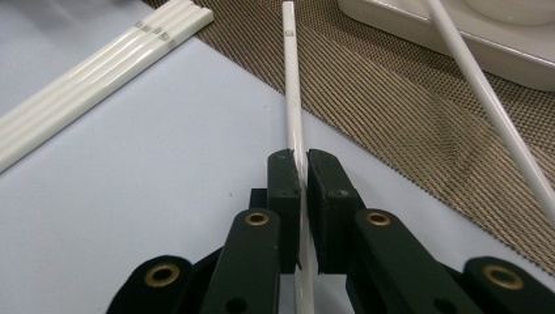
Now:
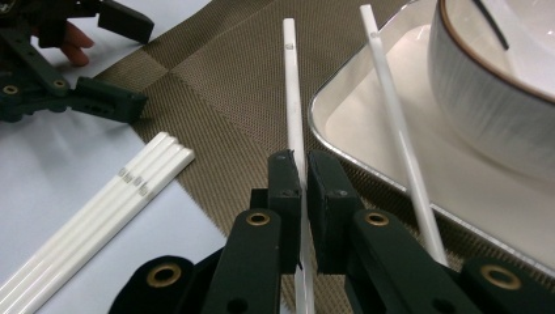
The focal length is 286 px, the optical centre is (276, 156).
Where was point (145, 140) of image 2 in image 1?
[157, 6]
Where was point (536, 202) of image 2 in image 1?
[525, 47]
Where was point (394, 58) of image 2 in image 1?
out of view
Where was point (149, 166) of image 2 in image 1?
[169, 20]
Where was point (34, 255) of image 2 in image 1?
[45, 89]
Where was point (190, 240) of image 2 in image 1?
[217, 79]
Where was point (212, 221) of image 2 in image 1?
[238, 65]
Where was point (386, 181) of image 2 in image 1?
[408, 17]
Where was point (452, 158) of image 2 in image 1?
[455, 21]
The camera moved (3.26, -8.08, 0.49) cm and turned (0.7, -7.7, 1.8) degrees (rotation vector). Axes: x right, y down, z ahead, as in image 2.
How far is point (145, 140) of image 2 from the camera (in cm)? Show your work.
Same point in image 1: (157, 6)
Lens distortion: small
Corrected for the turn = (157, 6) rotated by (-0.7, 7.7, -1.8) degrees = (196, 20)
Disparity in y = 20 - 140 = -120 px
Pixels from centre = 20 - 156 = -136 px
Depth = (focal length * move down - pixels from centre * move ahead) / disparity = (286 * (-8.08) - (-136) * 0.49) / (-120) = (-2310.88 - (-66.64)) / (-120) = -2244.24 / (-120) = 18.7 cm
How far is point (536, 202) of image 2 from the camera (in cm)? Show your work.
Same point in image 1: (525, 47)
Lens distortion: small
Corrected for the turn = (525, 47) rotated by (-0.7, 7.7, -1.8) degrees = (596, 26)
Disparity in y = 26 - 202 = -176 px
Pixels from centre = 26 - 156 = -130 px
Depth = (focal length * move down - pixels from centre * move ahead) / disparity = (286 * (-8.08) - (-130) * 0.49) / (-176) = (-2310.88 - (-63.7)) / (-176) = -2247.18 / (-176) = 12.8 cm
